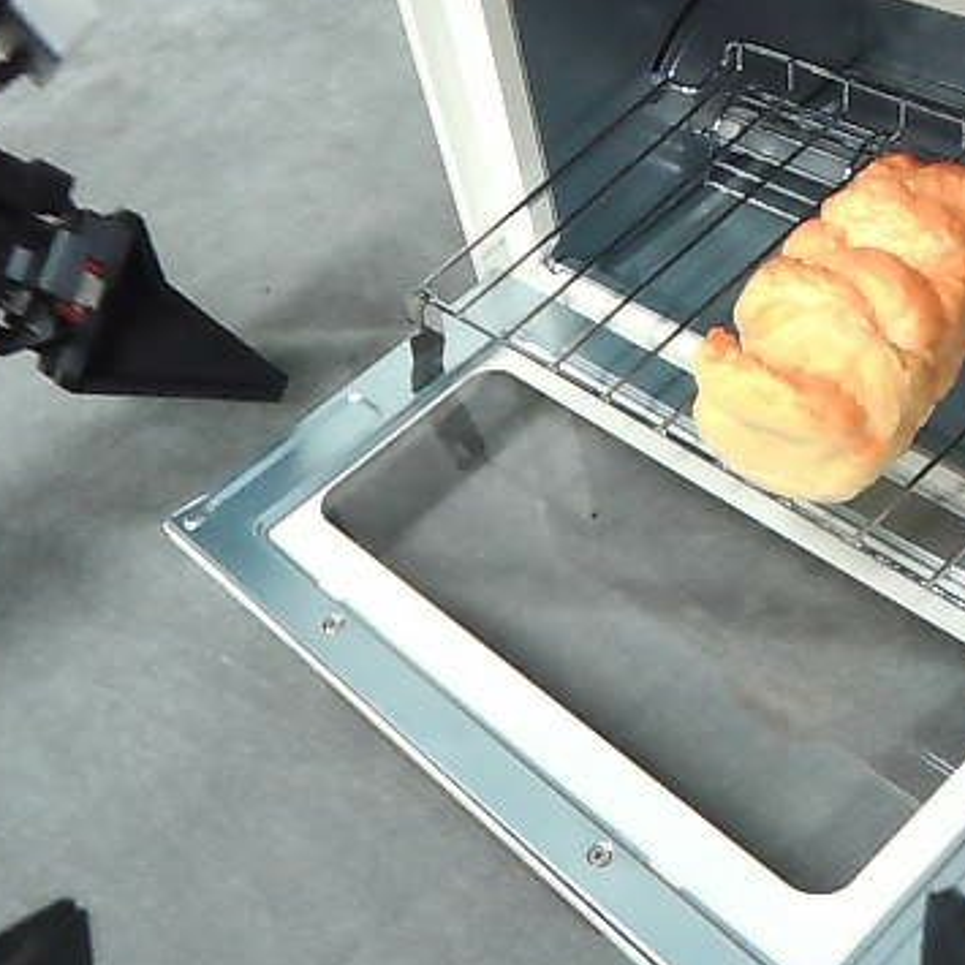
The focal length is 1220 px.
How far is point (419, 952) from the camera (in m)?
0.371
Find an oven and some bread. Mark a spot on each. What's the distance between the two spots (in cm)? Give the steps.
Oven: at (751, 718), depth ≈ 39.5 cm
Bread: at (860, 319), depth ≈ 31.9 cm
Offset in the image plane ≈ 11.0 cm
Depth offset = 39.5 - 31.9 = 7.6 cm
Total distance = sqrt(offset in the image plane^2 + depth offset^2) = sqrt(11.0^2 + 7.6^2) = 13.4 cm
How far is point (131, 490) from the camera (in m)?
0.518
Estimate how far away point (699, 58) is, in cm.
46.6
